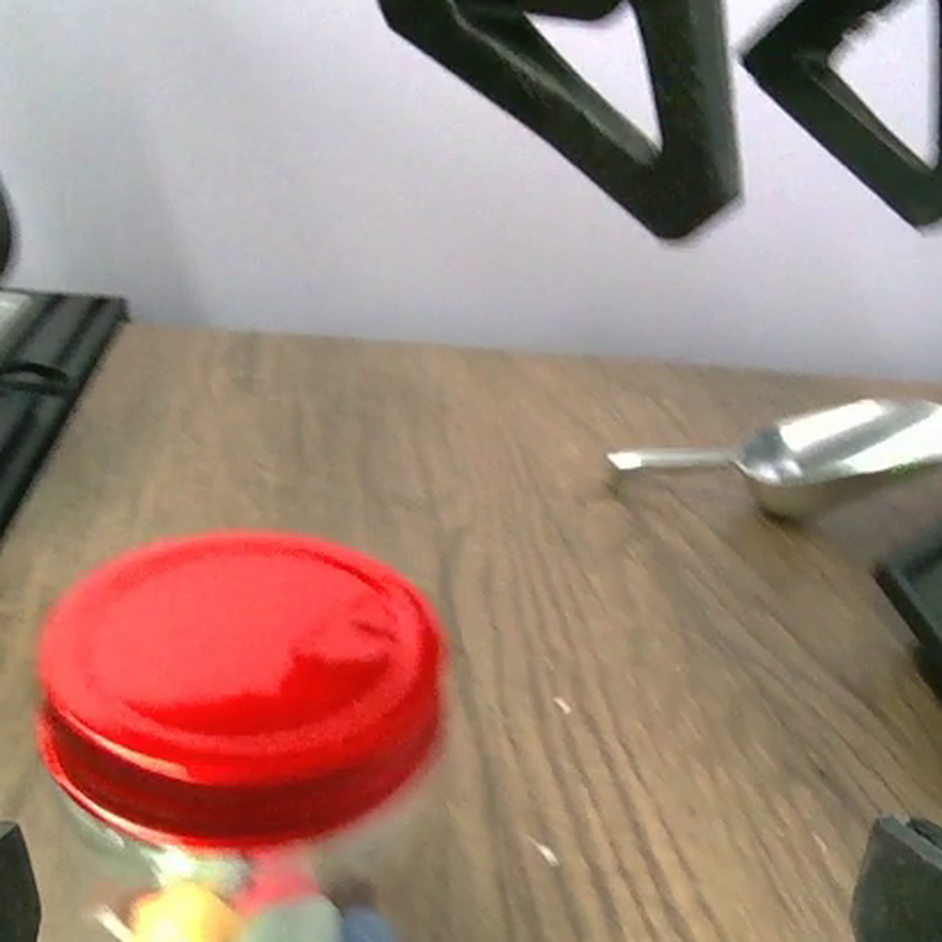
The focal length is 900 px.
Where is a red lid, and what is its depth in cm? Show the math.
Position in the image: (242, 678)
Opposite edges: (45, 684), (440, 695)
Size in pixels = sqrt((440 - 45)^2 + (695 - 684)^2) = 395 px
Real size ≈ 5.7 cm
Depth = focal length * real size / size in pixels = 900 * 5.7 / 395 = 13.0 cm
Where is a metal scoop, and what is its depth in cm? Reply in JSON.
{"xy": [814, 460], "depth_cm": 44.7}
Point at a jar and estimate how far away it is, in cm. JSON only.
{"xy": [242, 734], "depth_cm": 12.3}
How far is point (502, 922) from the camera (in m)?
0.242
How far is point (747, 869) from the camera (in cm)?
26.6
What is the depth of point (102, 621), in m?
0.141
